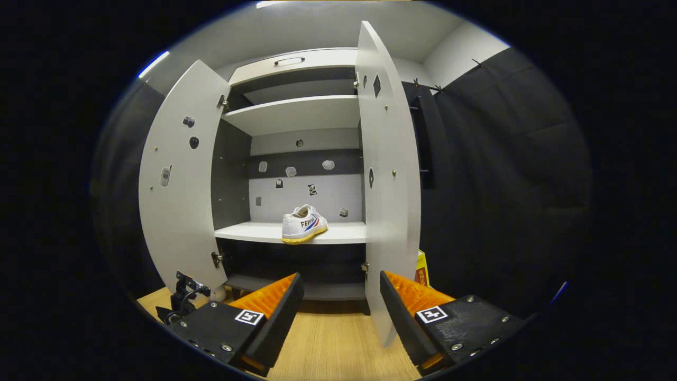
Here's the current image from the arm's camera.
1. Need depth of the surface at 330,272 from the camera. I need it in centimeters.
55cm
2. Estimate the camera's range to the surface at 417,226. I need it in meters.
0.15m
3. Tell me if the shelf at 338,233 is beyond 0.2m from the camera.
yes
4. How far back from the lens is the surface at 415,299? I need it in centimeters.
9cm
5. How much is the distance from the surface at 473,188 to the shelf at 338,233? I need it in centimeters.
74cm
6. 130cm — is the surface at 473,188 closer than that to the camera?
yes
